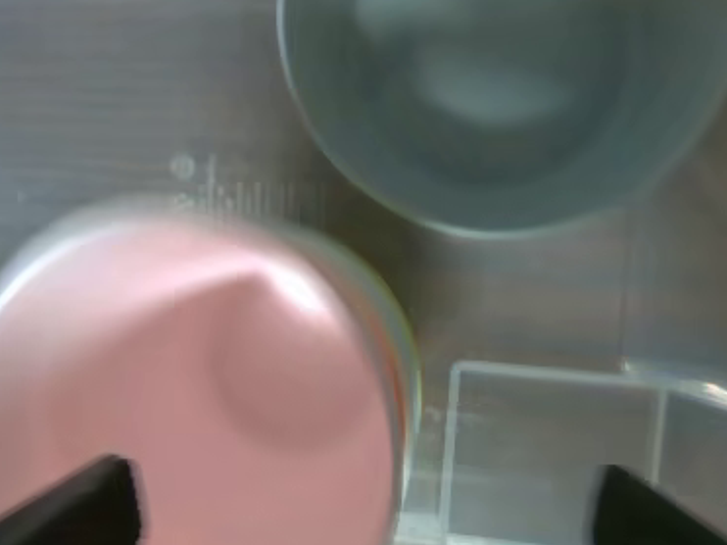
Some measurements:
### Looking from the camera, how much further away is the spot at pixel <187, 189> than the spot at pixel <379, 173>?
59 millimetres.

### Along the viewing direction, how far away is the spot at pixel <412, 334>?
I'd estimate 239 millimetres.

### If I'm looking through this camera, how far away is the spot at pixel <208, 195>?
That's 246 millimetres.

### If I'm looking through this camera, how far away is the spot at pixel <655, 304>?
The spot at pixel <655, 304> sits about 231 millimetres away.

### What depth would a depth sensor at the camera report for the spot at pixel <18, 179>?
Roughly 256 millimetres.

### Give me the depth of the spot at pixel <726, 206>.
The camera is 228 millimetres from the spot at pixel <726, 206>.

